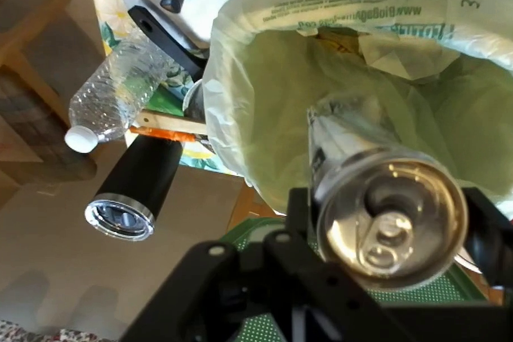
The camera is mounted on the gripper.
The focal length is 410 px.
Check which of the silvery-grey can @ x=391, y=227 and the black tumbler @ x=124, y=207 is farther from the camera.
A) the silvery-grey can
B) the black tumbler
B
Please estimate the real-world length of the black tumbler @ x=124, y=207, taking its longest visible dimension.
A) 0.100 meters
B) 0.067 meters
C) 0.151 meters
C
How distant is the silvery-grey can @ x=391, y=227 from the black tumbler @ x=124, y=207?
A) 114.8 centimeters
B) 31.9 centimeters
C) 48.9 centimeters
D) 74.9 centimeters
C
